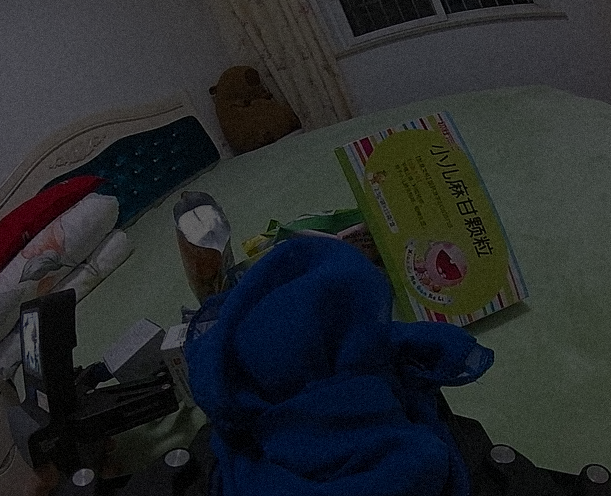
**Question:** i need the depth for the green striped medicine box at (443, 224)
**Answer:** 0.201 m

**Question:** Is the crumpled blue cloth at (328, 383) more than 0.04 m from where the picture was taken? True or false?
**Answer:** True

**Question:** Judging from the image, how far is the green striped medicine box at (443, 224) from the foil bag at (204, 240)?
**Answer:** 0.158 m

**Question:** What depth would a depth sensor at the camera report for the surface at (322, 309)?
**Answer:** 0.079 m

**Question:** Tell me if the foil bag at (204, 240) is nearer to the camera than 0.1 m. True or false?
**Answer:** False

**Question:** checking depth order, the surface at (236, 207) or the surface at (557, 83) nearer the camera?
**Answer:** The surface at (236, 207)

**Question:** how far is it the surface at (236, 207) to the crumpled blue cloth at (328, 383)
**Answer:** 0.807 m

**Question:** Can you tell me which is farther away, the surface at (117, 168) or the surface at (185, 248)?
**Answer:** The surface at (117, 168)

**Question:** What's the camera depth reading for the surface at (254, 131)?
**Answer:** 2.153 m

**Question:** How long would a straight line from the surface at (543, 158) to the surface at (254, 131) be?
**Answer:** 1.981 m

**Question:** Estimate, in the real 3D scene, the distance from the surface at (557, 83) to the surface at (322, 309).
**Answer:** 2.196 m

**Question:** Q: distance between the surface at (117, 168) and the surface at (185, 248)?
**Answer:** 1.721 m

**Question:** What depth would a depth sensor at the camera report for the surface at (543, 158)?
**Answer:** 0.404 m

